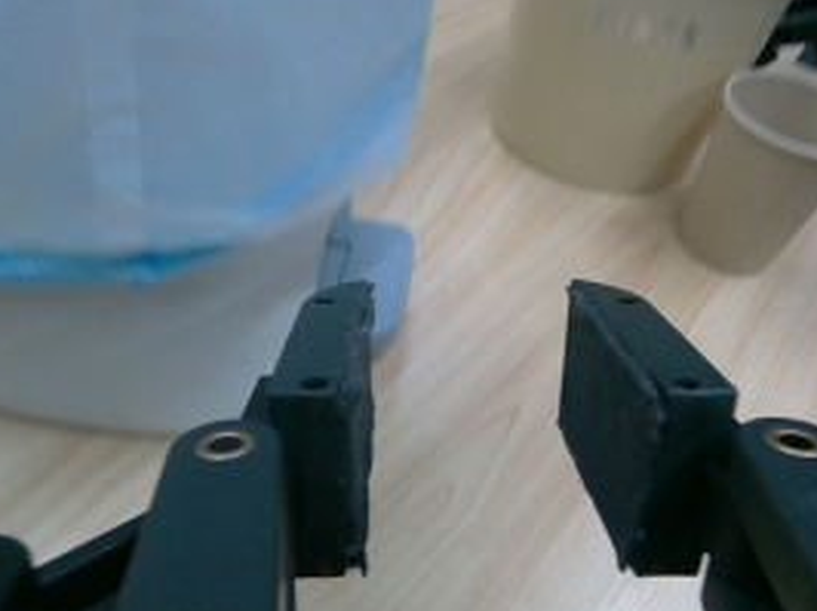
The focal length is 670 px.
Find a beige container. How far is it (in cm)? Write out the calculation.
Location: (784, 188)
Opposite edges: (719, 122), (814, 211)
Span in the image = √((814 - 719)² + (211 - 122)²) = 130 px
Real span ≈ 6.2 cm
Depth = focal length · real span / span in the image = 670 · 6.2 / 130 = 32.0 cm
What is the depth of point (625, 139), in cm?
36.4
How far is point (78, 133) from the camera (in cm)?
14.1
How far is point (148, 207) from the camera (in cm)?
15.5
